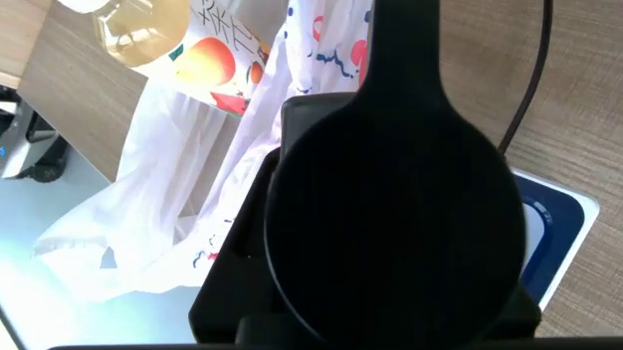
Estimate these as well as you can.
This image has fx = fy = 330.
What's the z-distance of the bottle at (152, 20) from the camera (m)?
0.186 m
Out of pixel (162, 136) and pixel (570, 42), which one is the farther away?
pixel (162, 136)
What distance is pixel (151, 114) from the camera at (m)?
0.307 m
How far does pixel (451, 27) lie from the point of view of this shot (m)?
0.250 m
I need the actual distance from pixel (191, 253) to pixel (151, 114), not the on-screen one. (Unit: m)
0.143 m
